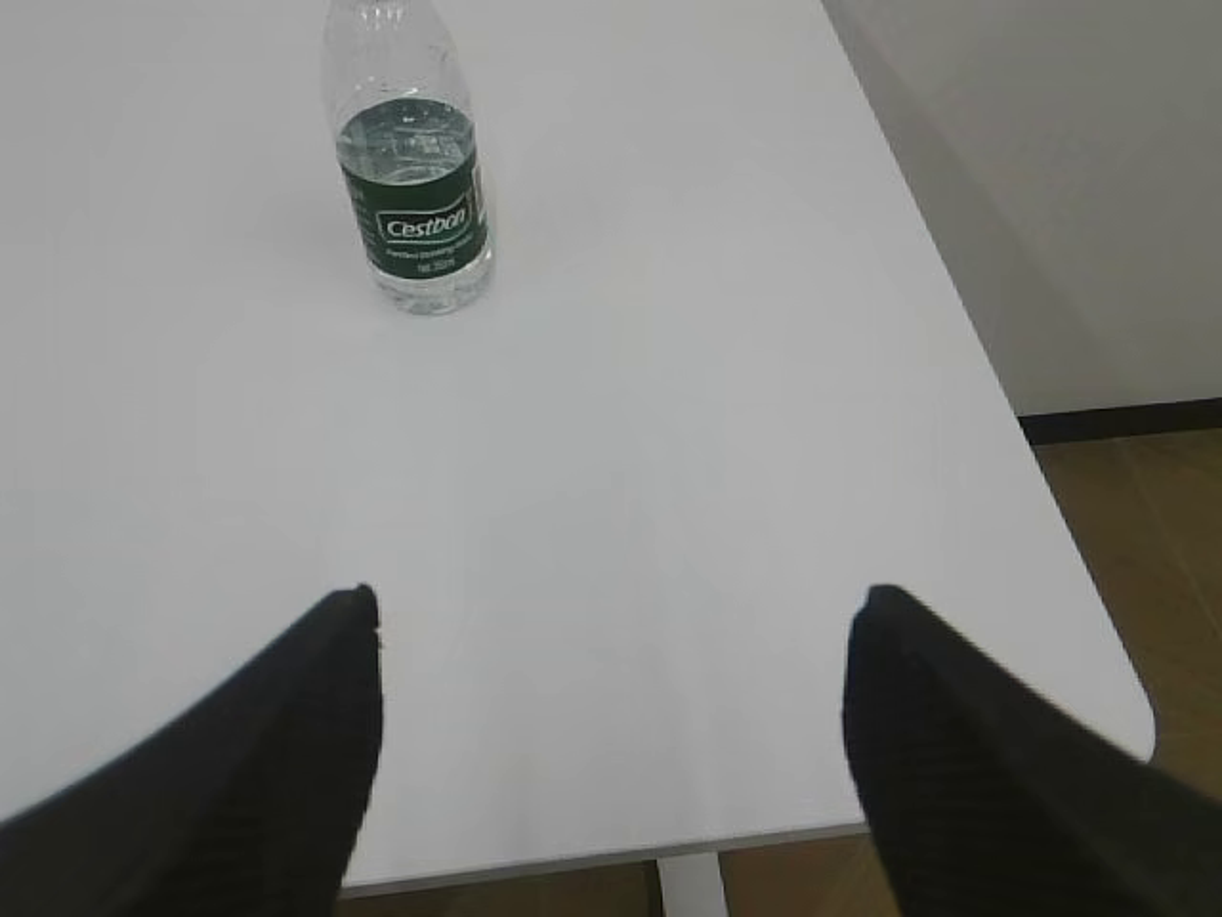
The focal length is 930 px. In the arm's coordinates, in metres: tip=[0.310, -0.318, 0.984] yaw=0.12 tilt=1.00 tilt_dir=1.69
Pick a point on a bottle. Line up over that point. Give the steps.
Bottle: at (405, 161)
Spot straight below the gripper: (601, 861)
Error right in the picture: about -0.074 m
Error up in the picture: about 0.247 m
Picture right, in the arm's axes = (cos(yaw), sin(yaw)) = (cos(0.12), sin(0.12)) = (0.993, 0.120)
Picture up, in the arm's axes = (-sin(yaw), cos(yaw)) = (-0.120, 0.993)
Move = error right * picture right + error up * picture up = -0.074 * (0.993, 0.120) + 0.247 * (-0.120, 0.993) = (-0.103, 0.236) m
Target = tip + move = (0.310, -0.318) + (-0.103, 0.236) = (0.207, -0.082) m
Distance to move = sqrt((-0.103)^2 + 0.236^2) = 0.257 m
Lined up before moving (within 0.02 m)? 0.257 >= 0.02, so no
